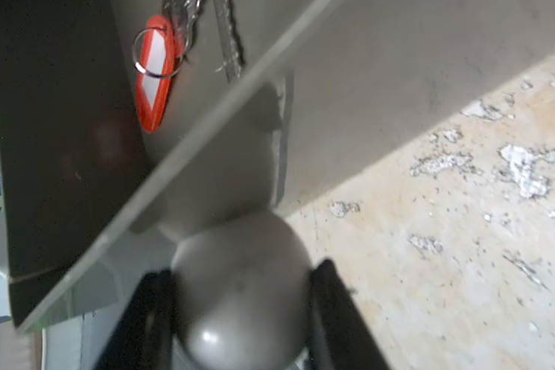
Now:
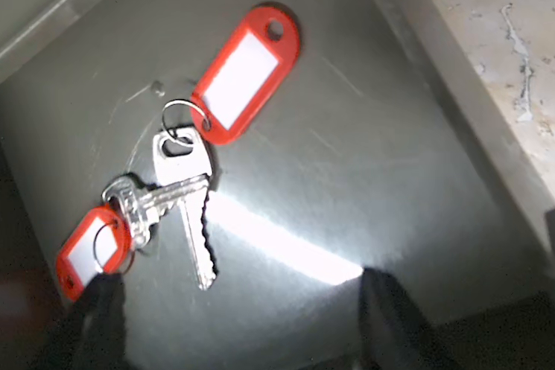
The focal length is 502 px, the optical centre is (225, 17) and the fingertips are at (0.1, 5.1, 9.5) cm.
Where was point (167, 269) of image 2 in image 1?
[203, 70]
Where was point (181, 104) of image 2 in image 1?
out of view
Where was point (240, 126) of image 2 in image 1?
out of view
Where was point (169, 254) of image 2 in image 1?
[205, 53]
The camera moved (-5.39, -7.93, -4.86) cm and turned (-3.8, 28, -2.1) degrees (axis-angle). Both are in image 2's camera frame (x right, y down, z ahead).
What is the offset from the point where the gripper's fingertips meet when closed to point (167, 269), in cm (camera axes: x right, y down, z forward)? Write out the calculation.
Match in image 1: (203, 70)
Lens distortion: small
Corrected for the turn = (203, 70) rotated by (3.8, -28, 2.1) degrees = (-72, 36)
Disparity in x = -72 - 167 = -239 px
Pixels from centre = -72 - 225 = -297 px
Depth = (focal length * move right - pixels from centre * move ahead) / disparity = (502 * (-5.39) - (-297) * (-4.86)) / (-239) = (-2705.78 - 1443.42) / (-239) = -4149.2 / (-239) = 17.4 cm
Right of the camera ~ -2.0 cm
Down from the camera ~ 8.2 cm
From the fingertips = (right, down, depth) - fingertips = (-2.0, 8.2, 17.4) - (0.1, 5.1, 9.5) = (-2.1, 3.1, 7.9) cm
Is that point where the fingertips would close? no
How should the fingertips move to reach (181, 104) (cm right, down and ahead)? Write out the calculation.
Match in image 1: out of view, so can't triangulate
Depth ~ 17.5 cm
Right of the camera ~ -1.5 cm
Down from the camera ~ 2.8 cm
From the fingertips = (right, down, depth) - fingertips = (-1.5, 2.8, 17.5) - (0.1, 5.1, 9.5) = (-1.6, -2.3, 8.0) cm
Is that point where the fingertips would close? no
